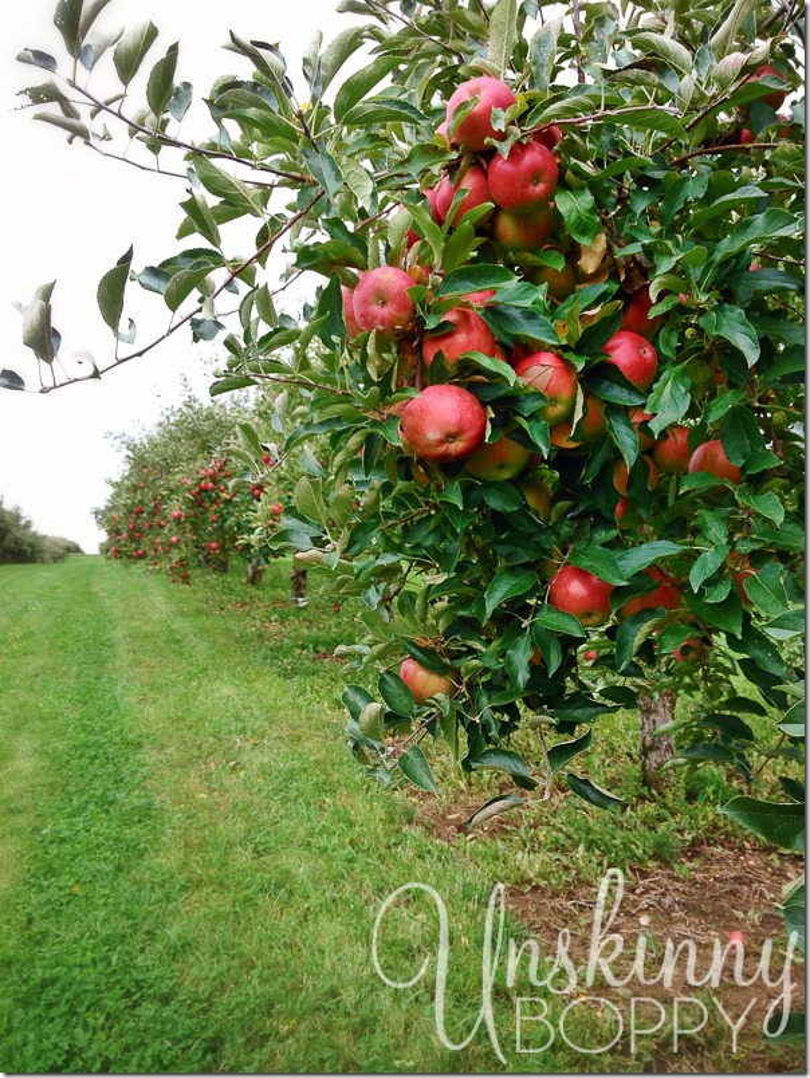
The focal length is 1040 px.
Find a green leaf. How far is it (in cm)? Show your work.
Position in the image: (757, 232)
Edges: (712, 254), (794, 216)
Apparent span = √((794 − 712)² + (254 − 216)²) = 90 px
Physical span ≈ 8.2 cm
Depth = focal length × physical span / apparent span = 1040 × 8.2 / 90 = 94.8 cm
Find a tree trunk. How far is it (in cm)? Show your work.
Position in the image: (651, 743)
Edges: (651, 789), (659, 693)
Apparent span = √((659 − 651)² + (789 − 693)²) = 96 px
Physical span ≈ 25.8 cm
Depth = focal length × physical span / apparent span = 1040 × 25.8 / 96 = 279.5 cm
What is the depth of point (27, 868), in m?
2.64
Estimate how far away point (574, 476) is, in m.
1.03
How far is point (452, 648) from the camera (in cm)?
114.7
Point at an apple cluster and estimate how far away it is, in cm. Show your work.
Position in the image: (535, 366)
Edges: (455, 93), (600, 624)
Apparent span = √((600 − 455)² + (624 − 93)²) = 550 px
Physical span ≈ 50.4 cm
Depth = focal length × physical span / apparent span = 1040 × 50.4 / 550 = 95.3 cm
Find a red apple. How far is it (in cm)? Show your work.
Position in the image: (444, 423)
Edges: (401, 427), (486, 420)
Apparent span = √((486 − 401)² + (427 − 420)²) = 85 px
Physical span ≈ 7.3 cm
Depth = focal length × physical span / apparent span = 1040 × 7.3 / 85 = 89.3 cm
